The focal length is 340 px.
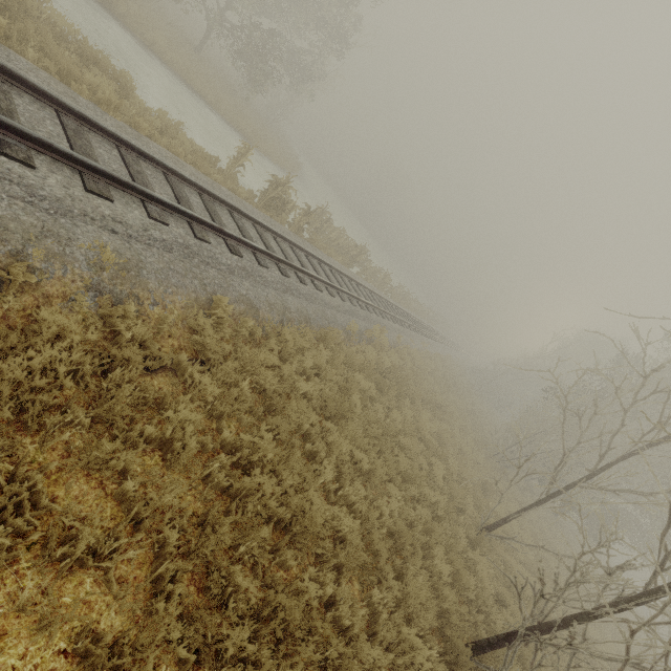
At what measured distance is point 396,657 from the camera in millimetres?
4801

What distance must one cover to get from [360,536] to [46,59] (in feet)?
37.1

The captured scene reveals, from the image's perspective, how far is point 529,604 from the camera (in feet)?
29.5

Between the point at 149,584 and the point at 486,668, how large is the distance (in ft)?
20.5

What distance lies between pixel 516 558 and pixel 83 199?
15.8 meters

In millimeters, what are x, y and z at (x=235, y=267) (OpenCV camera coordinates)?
(-2238, -1512, 7500)

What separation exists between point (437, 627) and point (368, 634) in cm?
243

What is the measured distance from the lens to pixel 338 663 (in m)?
3.91

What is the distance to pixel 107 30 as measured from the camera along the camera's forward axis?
13.3 meters

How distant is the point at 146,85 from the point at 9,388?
1498 centimetres

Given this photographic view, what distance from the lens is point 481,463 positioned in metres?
16.2

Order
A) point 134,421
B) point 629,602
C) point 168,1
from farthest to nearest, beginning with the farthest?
point 168,1 > point 629,602 > point 134,421

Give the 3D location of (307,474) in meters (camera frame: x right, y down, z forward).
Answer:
(-0.45, 2.23, 5.38)

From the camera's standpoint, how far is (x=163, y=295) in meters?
5.32

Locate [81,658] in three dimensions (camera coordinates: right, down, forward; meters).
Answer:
(-1.99, 2.53, 2.62)

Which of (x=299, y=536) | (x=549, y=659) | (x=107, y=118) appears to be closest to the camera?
(x=299, y=536)

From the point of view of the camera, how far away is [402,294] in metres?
31.5

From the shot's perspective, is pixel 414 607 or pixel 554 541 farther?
pixel 554 541

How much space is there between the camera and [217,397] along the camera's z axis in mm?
5090

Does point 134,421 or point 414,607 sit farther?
point 414,607

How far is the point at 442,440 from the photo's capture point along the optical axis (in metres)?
13.3

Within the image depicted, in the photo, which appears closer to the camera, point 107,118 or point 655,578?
point 655,578

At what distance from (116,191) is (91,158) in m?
0.61
